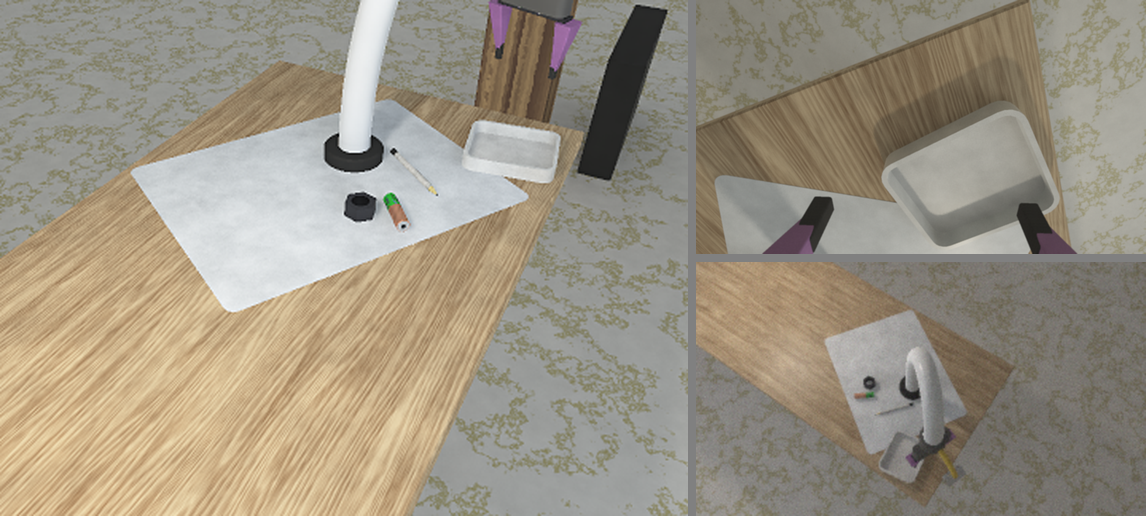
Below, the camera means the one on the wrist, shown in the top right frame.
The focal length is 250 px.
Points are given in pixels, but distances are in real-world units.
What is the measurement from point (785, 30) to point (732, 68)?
1.029 feet

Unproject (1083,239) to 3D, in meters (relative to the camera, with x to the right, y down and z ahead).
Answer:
(0.981, 0.686, 1.503)

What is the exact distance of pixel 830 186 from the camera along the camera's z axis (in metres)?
0.254

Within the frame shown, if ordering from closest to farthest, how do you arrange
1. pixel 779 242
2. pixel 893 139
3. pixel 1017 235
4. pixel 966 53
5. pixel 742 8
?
pixel 779 242
pixel 966 53
pixel 893 139
pixel 1017 235
pixel 742 8

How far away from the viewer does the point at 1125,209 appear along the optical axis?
4.584ft

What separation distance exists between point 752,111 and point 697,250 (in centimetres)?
21.6

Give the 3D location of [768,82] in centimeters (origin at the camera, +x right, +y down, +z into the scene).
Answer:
(-68.1, -20.0, 111.0)

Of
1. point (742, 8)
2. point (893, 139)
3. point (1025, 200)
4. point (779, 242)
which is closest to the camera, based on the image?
point (779, 242)

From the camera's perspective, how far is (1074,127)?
46.67 inches

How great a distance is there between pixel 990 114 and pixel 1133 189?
161.5 centimetres

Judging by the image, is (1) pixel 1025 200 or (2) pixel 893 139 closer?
(2) pixel 893 139

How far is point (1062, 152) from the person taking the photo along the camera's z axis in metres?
1.244

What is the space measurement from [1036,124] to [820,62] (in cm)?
103.9

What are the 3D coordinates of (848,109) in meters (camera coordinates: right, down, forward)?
(-0.064, -0.016, 0.218)

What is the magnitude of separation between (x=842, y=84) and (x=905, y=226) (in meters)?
0.169

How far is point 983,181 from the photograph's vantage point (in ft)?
0.804

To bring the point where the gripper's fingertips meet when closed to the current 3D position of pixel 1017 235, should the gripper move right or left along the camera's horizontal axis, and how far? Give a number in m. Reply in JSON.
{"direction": "right", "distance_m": 0.106}

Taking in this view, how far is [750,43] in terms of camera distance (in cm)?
104.1

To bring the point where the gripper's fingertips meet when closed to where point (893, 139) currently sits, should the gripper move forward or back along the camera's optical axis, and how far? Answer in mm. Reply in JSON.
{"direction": "forward", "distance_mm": 110}

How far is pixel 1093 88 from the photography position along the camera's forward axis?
1.103 meters

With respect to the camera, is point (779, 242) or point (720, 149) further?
point (720, 149)

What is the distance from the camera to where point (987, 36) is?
0.627 ft

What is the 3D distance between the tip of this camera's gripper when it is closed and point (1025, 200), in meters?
0.174

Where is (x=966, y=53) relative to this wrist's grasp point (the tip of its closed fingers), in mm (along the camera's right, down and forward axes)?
(34, -97, 76)

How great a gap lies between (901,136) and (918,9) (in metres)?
0.885

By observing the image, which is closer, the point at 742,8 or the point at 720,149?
the point at 720,149

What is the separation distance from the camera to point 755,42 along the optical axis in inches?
40.82
